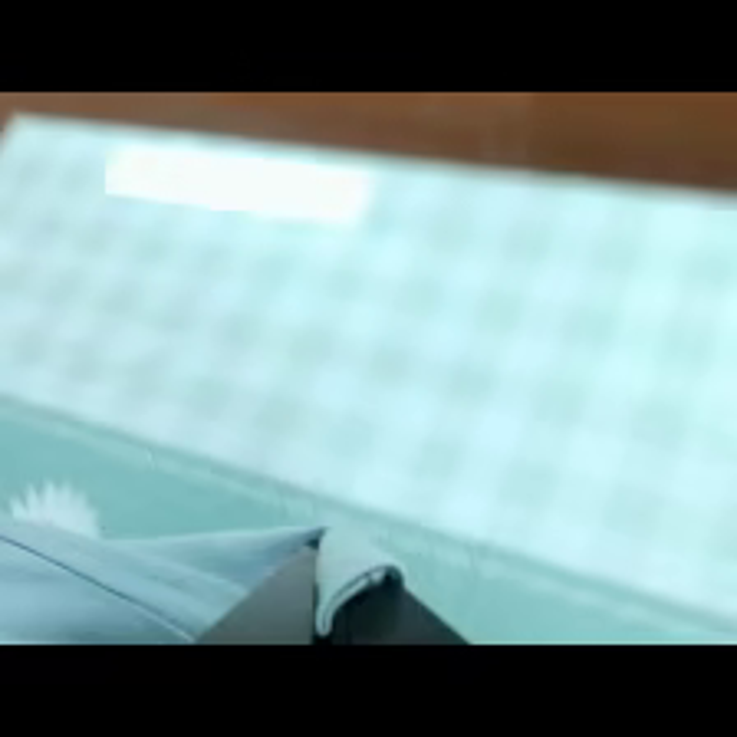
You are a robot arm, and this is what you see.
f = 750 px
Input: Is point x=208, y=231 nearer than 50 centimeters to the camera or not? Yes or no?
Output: No
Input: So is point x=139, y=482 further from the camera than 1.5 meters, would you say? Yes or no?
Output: No
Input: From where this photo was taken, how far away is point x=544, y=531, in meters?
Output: 0.581
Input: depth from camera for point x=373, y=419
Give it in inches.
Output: 26.0
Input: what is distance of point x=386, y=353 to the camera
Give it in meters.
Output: 0.683
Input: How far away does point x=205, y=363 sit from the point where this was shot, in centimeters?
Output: 73.8
